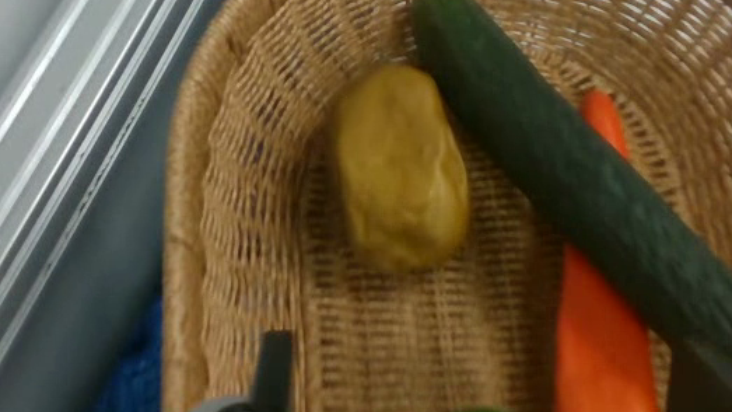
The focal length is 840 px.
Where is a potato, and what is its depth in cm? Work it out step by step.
Pixel: (402, 185)
Endpoints: (377, 69), (422, 267)
Size in the image = √((422 - 377)² + (267 - 69)²) = 203 px
Real size ≈ 8.8 cm
Distance = focal length · real size / size in the image = 840 · 8.8 / 203 = 36.4 cm
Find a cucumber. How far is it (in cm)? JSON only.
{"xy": [588, 185], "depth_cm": 33.8}
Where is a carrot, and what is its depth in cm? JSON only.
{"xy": [605, 376], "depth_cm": 32.0}
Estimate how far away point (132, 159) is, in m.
0.56
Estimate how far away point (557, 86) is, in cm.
40.8
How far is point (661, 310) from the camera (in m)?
0.32
